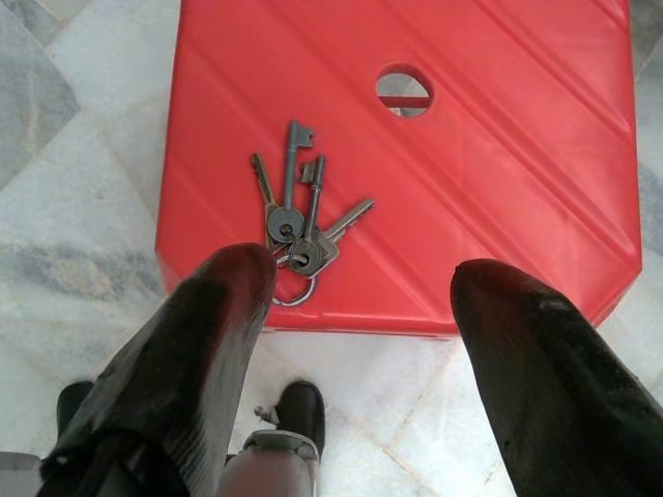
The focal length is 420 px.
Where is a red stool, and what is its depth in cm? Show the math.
Pixel: (497, 175)
Opposite edges: (164, 168), (636, 168)
Size in pixels = 636 - 164 = 472 px
Physical size ≈ 25.6 cm
Distance from the camera = focal length * physical size / size in pixels = 420 * 25.6 / 472 = 22.8 cm
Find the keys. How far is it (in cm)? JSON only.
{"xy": [297, 222], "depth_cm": 21.2}
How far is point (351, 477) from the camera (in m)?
0.59
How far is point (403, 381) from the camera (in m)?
0.61
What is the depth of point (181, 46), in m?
0.23
